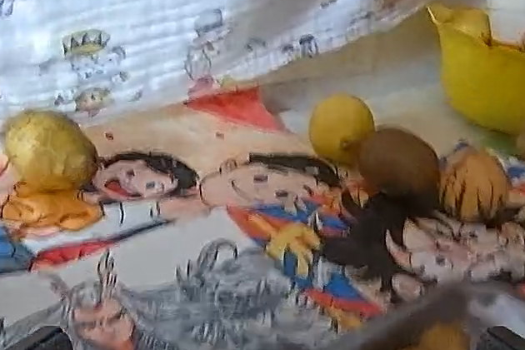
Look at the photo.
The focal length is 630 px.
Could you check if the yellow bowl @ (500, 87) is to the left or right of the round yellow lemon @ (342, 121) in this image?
right
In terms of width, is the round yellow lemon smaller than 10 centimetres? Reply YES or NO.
YES
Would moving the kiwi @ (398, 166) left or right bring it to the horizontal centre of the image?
left
